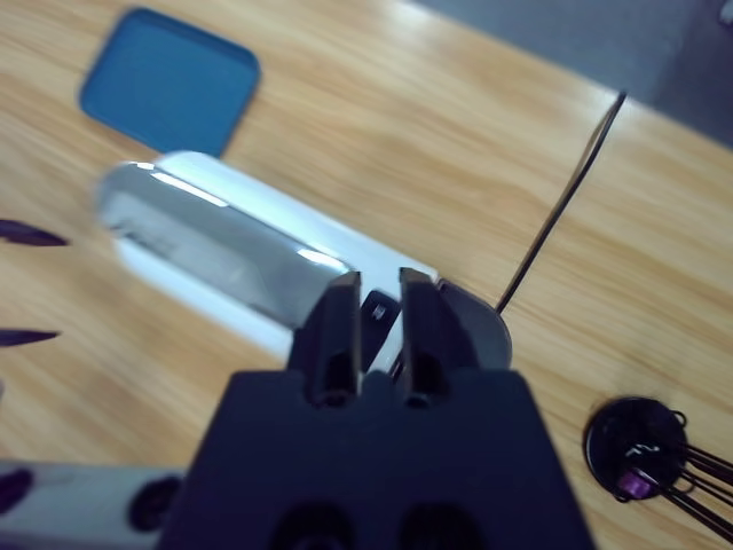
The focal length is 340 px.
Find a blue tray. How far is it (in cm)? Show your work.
Location: (172, 85)
Endpoints: (142, 141), (198, 29)
Size in the image = sqrt((198 - 142)**2 + (141 - 29)**2) = 125 px
Actual size ~ 16.5 cm
Distance from the camera = focal length * actual size / size in the image = 340 * 16.5 / 125 = 44.9 cm
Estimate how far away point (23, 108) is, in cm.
46.6
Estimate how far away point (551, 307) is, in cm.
39.1
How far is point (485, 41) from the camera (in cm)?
40.8
